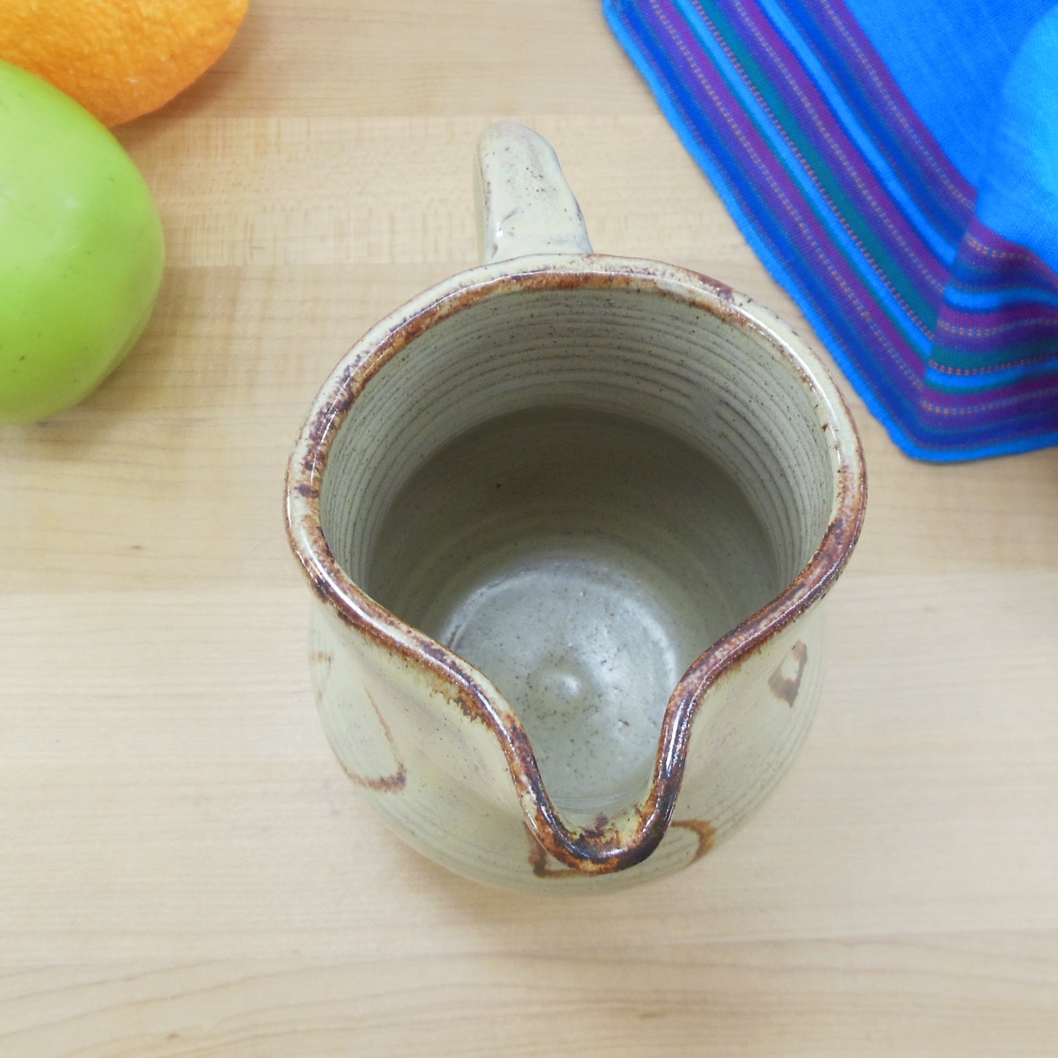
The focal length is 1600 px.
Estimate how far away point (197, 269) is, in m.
0.413
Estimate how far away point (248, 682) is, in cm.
37.7
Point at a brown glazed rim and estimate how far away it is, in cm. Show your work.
Pixel: (455, 668)
Endpoints: (523, 258), (632, 863)
Span in pixels = sqrt((632 - 523)^2 + (863 - 258)^2) = 615 px
Actual span: about 9.8 cm
Depth = focal length * actual span / span in pixels = 1600 * 9.8 / 615 = 25.5 cm
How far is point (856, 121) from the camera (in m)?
0.386
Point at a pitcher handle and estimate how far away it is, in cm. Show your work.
Pixel: (523, 198)
Endpoints: (495, 124), (545, 253)
Span in pixels = sqrt((545 - 495)^2 + (253 - 124)^2) = 138 px
Actual span: about 2.6 cm
Depth = focal length * actual span / span in pixels = 1600 * 2.6 / 138 = 30.1 cm
